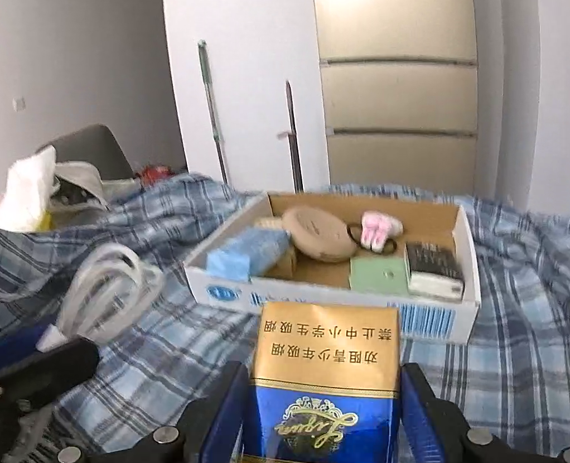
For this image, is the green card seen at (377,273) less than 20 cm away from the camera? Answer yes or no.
no
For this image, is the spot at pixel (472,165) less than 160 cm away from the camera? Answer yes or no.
yes
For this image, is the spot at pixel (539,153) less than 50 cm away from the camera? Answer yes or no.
no
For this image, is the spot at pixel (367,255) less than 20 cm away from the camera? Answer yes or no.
no
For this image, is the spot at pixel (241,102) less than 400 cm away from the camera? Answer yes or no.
yes
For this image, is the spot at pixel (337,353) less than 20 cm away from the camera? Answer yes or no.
yes
